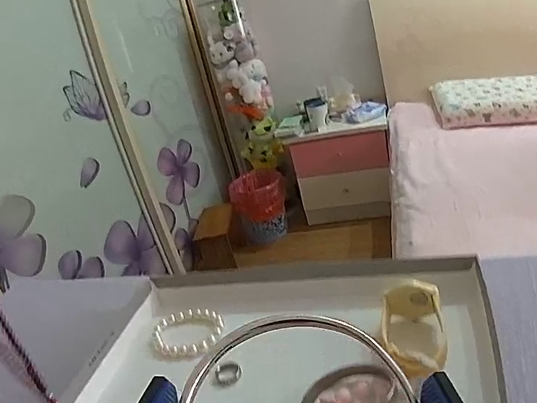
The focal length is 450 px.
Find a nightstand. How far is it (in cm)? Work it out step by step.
Position in the image: (343, 163)
Endpoints: (334, 123), (346, 221)
Span in the image = √((346 − 334)² + (221 − 123)²) = 99 px
True span ≈ 46.6 cm
Distance = focal length × true span ÷ span in the image = 450 × 46.6 ÷ 99 = 211.8 cm
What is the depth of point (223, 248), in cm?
185.0
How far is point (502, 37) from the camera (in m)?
1.730
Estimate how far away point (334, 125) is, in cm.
193.1
